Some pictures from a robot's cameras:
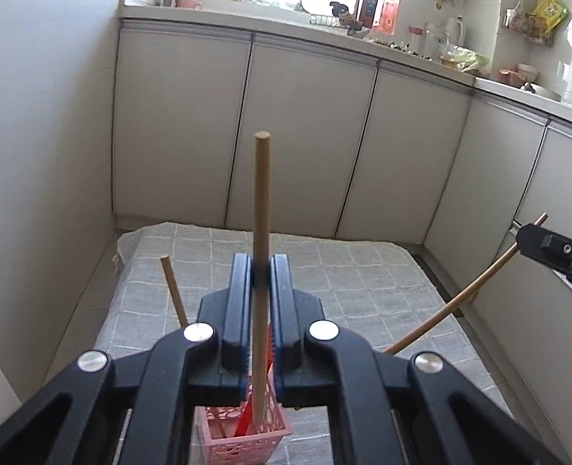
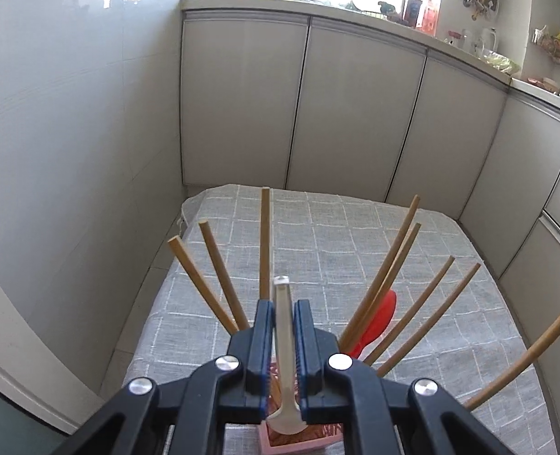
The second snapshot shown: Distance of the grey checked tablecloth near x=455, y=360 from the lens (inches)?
About 11.7in from the camera.
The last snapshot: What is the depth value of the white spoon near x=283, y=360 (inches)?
About 4.4in from the camera.
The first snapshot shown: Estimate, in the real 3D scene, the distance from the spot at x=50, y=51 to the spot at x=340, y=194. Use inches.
Estimated: 38.6in.
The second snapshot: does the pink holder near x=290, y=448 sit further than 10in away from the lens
No.
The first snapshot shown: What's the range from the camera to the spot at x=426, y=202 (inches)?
50.8in, roughly.
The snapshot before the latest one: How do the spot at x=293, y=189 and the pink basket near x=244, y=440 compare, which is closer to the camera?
The pink basket near x=244, y=440 is nearer the lens.
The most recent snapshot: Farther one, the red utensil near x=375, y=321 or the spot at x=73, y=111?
It would be the spot at x=73, y=111.
